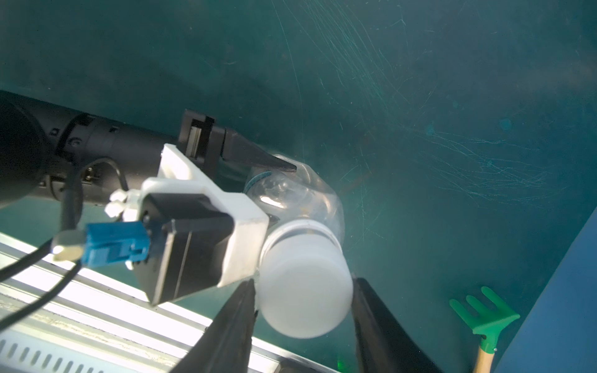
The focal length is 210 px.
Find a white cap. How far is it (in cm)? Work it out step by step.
Position in the image: (305, 280)
Endpoints: (258, 300), (349, 272)
Size in pixels = √((349 - 258)² + (300 - 272)²) = 95 px
Physical size ≈ 4.0 cm
Distance = focal length · physical size / size in pixels = 210 · 4.0 / 95 = 8.8 cm
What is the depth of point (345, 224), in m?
0.274
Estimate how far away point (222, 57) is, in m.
0.223
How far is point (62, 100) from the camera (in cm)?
20.3
